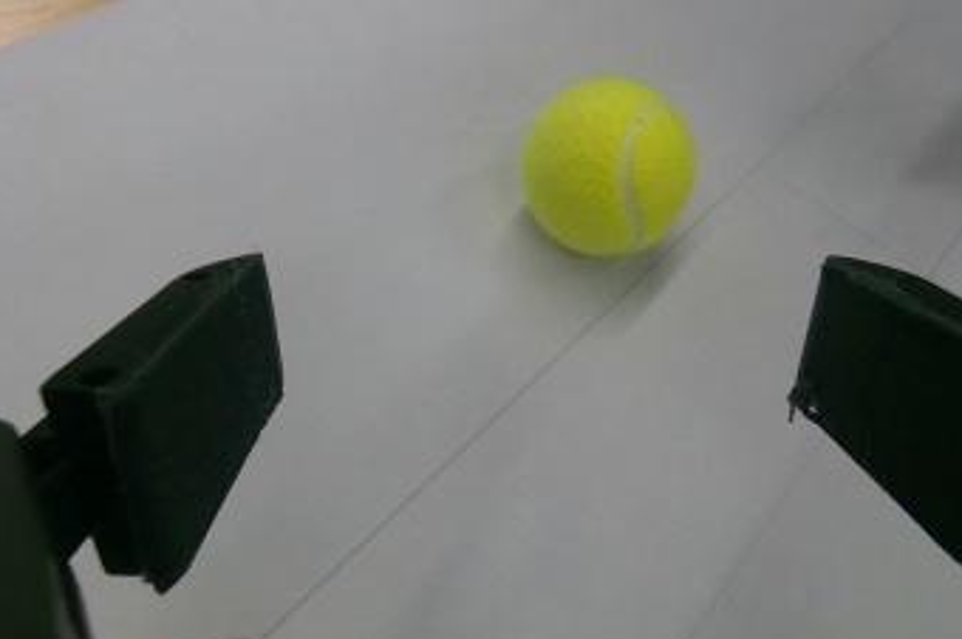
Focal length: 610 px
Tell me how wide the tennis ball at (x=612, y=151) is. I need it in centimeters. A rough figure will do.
6 centimeters

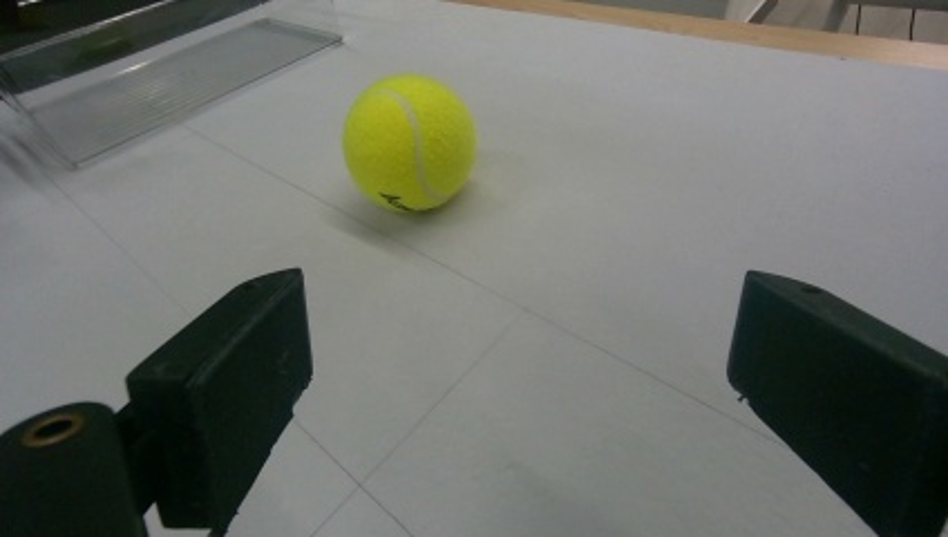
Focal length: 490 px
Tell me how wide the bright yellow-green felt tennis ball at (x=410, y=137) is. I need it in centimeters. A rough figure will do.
6 centimeters

